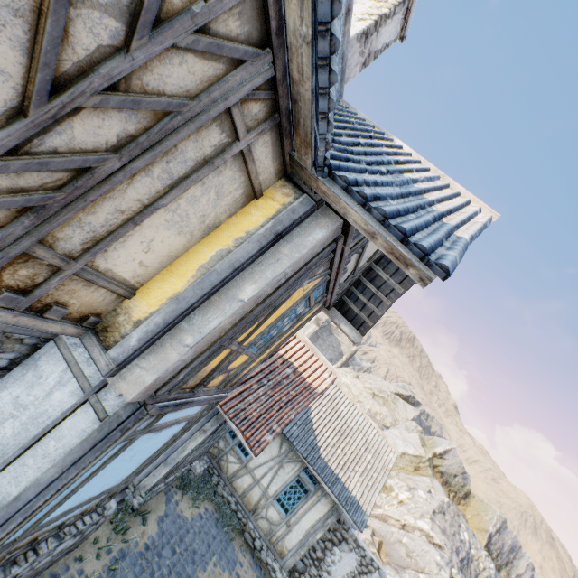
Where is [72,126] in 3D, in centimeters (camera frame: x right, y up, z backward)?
(-125, 94, -167)

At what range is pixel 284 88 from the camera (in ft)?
8.04

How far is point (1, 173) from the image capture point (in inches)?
62.2

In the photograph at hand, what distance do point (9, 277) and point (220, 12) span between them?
7.45 feet

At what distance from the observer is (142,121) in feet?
6.28

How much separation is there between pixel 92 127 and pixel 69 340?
9.81 ft

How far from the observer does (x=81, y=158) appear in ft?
5.89

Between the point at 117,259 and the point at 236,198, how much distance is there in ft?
4.36

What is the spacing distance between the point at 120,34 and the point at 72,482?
4.15m

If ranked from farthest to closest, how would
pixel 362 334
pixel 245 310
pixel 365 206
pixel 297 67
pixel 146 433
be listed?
pixel 362 334 → pixel 146 433 → pixel 245 310 → pixel 365 206 → pixel 297 67

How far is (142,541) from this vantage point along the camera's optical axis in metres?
6.94

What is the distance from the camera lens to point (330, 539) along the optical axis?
10914 millimetres

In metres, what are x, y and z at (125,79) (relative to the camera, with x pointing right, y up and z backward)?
(-0.95, 1.22, -1.68)

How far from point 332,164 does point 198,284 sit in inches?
74.2

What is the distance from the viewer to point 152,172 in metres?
2.23

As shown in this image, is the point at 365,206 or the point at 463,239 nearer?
the point at 365,206

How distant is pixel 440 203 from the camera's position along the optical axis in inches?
172

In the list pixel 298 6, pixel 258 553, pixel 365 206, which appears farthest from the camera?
pixel 258 553

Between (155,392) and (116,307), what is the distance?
1.03 meters

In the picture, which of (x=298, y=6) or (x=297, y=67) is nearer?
(x=298, y=6)

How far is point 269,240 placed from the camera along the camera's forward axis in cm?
319

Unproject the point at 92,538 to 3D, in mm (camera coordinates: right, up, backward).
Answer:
(-4086, -5195, -6012)

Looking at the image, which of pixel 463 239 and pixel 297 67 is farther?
pixel 463 239
